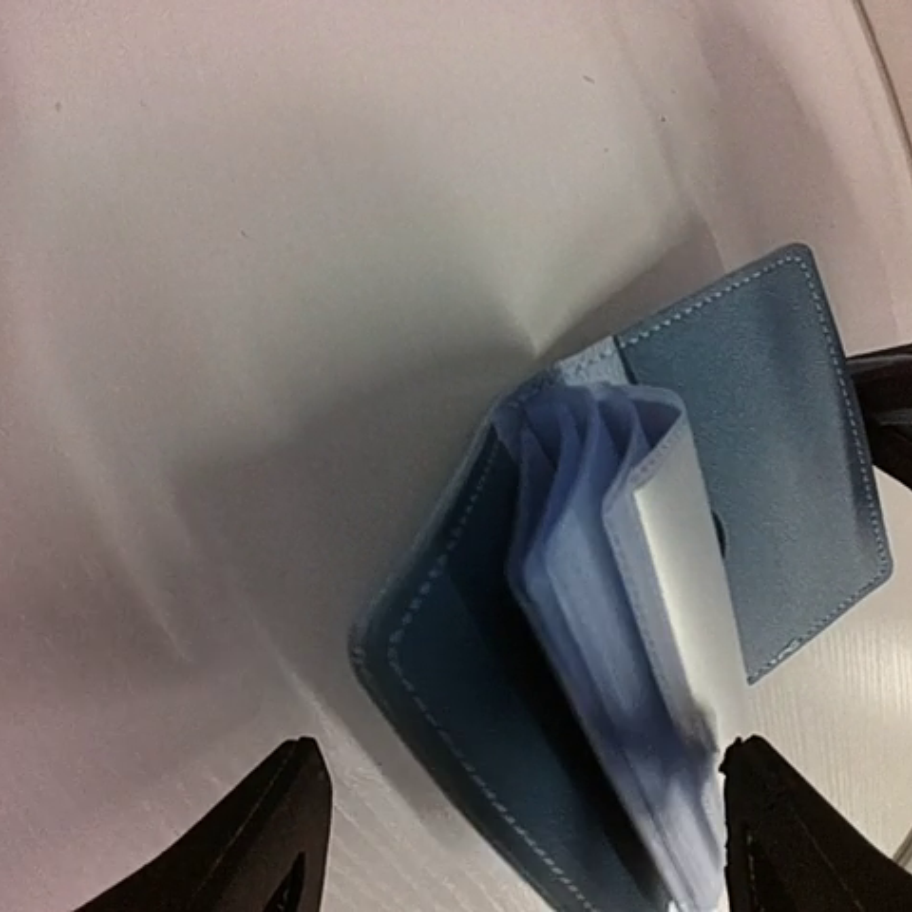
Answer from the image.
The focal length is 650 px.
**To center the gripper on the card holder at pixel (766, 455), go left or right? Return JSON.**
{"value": "right"}

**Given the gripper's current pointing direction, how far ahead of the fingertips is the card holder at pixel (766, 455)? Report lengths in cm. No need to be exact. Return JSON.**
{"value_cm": 7}

